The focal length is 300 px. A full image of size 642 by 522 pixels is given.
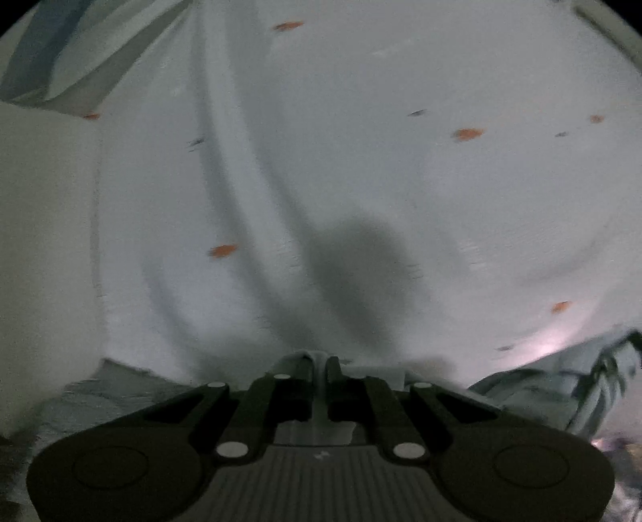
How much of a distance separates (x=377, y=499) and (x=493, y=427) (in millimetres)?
38

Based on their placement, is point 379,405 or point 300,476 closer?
point 300,476

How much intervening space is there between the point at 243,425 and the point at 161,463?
24mm

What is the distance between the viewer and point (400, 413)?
7.3 cm

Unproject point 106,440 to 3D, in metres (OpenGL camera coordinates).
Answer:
(-0.052, -0.038, -0.051)

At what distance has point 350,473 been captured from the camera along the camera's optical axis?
0.05 metres

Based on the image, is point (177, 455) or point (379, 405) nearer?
point (177, 455)

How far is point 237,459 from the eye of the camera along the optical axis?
0.180 feet

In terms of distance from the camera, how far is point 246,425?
6.7 cm

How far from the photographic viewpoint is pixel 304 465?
2.15 inches

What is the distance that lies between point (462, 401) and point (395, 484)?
45 mm

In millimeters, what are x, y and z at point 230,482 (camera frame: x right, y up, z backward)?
(-17, -39, -48)

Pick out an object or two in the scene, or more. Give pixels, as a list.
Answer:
- white garment [321, 161]

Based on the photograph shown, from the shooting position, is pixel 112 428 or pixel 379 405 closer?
pixel 112 428

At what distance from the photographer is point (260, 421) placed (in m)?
0.07

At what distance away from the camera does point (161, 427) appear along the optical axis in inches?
2.46

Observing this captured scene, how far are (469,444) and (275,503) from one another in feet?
0.15

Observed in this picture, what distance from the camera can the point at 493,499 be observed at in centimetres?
3.9
